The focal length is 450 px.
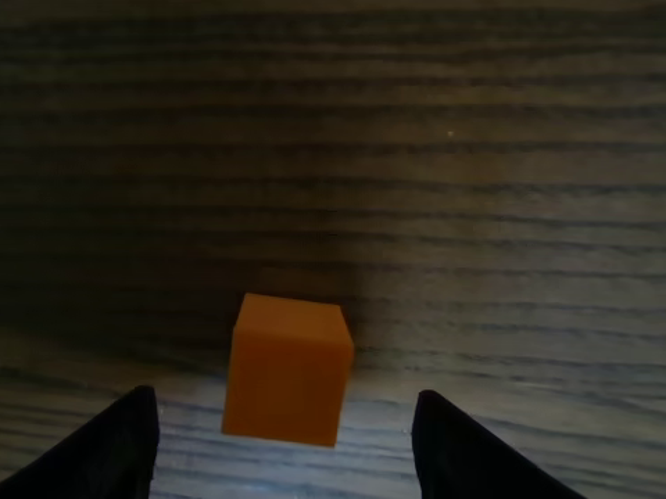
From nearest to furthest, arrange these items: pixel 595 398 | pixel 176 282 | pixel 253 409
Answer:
pixel 253 409 < pixel 176 282 < pixel 595 398

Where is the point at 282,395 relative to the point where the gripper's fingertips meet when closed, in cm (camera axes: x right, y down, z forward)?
(0.0, -0.4, 0.0)

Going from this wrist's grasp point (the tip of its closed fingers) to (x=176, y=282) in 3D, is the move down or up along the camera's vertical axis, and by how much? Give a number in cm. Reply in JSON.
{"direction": "up", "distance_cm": 2.7}

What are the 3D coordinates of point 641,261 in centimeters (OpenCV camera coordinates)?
(8.3, 0.3, 13.1)

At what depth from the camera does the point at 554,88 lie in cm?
11.9

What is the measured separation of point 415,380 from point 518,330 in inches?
1.26

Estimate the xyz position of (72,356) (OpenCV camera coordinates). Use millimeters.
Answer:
(-72, 30, 117)

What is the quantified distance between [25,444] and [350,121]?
12.9 cm

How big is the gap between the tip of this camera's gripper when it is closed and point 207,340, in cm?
3.5

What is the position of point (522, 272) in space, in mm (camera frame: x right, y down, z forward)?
(51, 6, 129)

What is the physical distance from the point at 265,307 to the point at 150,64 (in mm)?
66

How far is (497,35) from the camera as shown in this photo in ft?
0.37

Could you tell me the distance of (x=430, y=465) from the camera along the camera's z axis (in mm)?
82

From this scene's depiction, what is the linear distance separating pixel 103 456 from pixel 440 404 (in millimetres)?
61

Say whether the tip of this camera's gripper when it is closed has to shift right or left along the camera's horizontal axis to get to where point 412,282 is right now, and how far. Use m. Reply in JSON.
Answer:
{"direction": "right", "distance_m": 0.032}

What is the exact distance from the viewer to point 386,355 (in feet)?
0.42

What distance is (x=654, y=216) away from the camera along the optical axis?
0.424 feet

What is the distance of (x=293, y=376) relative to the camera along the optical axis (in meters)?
0.10

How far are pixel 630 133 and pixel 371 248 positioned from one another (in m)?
0.07

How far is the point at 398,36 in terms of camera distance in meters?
0.11

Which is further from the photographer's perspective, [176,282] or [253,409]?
[176,282]

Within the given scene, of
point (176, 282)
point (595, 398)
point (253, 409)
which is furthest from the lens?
point (595, 398)

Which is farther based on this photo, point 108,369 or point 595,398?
point 595,398

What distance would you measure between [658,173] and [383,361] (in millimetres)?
86

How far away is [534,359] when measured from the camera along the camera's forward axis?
13.5 cm

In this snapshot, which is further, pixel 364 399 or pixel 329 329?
pixel 364 399

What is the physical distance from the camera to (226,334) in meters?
0.12
